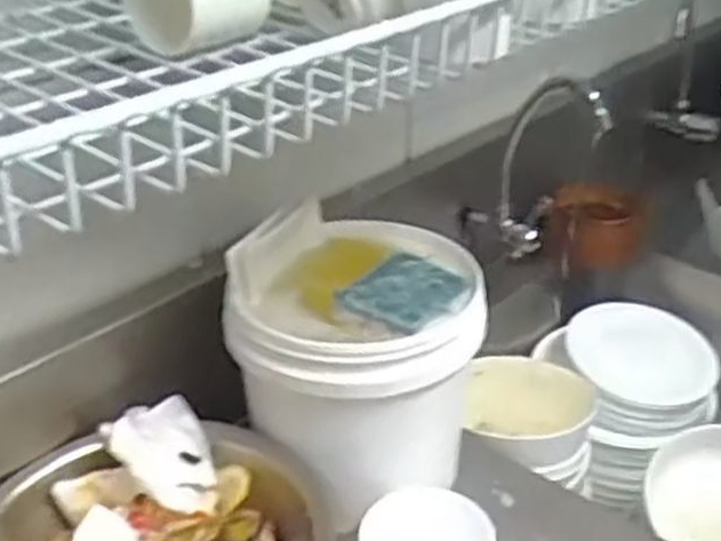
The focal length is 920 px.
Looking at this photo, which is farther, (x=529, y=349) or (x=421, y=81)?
(x=529, y=349)

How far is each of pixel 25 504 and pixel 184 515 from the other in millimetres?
130

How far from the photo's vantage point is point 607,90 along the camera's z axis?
4.984ft

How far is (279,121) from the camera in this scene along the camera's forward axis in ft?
1.569

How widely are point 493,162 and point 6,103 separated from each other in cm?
67.4

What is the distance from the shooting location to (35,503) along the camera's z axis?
753 millimetres

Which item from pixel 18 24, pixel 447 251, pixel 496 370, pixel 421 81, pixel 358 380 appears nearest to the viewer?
pixel 421 81

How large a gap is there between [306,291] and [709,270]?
2.256ft

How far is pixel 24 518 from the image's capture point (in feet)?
2.463

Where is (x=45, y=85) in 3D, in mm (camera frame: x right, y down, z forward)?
(-170, -100, 506)

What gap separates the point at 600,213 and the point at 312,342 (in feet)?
2.162

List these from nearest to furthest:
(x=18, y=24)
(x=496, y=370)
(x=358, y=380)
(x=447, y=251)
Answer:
(x=18, y=24), (x=358, y=380), (x=447, y=251), (x=496, y=370)

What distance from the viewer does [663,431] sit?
1.104m

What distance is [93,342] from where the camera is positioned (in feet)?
2.599

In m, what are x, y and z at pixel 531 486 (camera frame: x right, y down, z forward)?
(0.160, 0.202, 0.847)

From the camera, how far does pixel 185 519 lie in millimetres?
732

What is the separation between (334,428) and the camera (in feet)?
2.468

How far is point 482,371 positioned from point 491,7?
0.638 m

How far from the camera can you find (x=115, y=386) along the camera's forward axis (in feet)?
2.684

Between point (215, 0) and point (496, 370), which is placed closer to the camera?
point (215, 0)

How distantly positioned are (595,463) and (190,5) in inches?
32.56

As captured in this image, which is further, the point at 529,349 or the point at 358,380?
the point at 529,349

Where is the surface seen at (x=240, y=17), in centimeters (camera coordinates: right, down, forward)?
(-7.0, -14.9, 54.8)
